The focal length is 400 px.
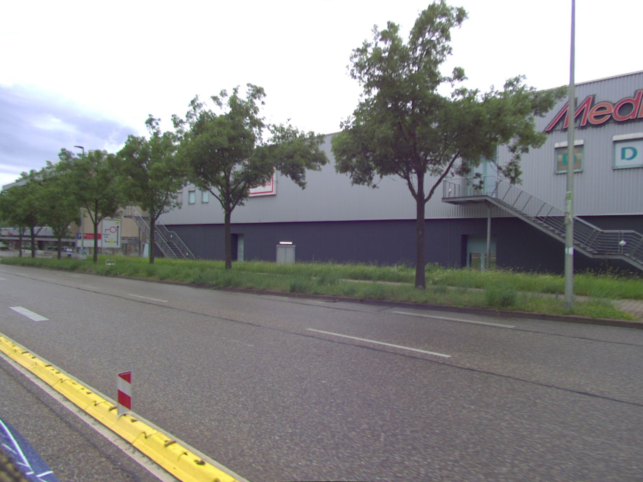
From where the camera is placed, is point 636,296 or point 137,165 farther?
point 137,165

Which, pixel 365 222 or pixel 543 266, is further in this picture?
pixel 365 222

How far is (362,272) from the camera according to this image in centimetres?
1941

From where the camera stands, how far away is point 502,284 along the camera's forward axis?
12123 mm

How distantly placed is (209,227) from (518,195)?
31.5 metres

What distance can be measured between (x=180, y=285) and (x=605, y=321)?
15780 millimetres

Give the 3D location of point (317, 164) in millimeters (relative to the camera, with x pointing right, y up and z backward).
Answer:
(-193, 3727, -20069)

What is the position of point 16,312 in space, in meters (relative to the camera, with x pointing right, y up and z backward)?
(-7.33, -1.67, -9.83)

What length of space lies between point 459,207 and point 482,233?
2071 mm

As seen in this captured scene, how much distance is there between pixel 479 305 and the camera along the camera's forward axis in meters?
10.5

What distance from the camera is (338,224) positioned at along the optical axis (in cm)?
3211

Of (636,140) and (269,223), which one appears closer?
(636,140)

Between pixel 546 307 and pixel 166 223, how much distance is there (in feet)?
153

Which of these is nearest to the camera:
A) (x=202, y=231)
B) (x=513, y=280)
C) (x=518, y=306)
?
(x=518, y=306)

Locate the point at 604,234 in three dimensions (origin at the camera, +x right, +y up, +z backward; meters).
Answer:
(14.68, 0.31, -20.50)

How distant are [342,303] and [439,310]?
2.99 metres

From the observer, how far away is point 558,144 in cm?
2166

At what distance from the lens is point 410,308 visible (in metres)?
11.3

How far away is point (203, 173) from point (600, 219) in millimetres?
19957

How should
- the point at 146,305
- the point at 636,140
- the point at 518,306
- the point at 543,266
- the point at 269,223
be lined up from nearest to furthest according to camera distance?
the point at 518,306 < the point at 146,305 < the point at 636,140 < the point at 543,266 < the point at 269,223

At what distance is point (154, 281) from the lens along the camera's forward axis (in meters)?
20.1

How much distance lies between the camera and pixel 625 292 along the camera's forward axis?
12.0 meters

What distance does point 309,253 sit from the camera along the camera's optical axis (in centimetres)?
3409
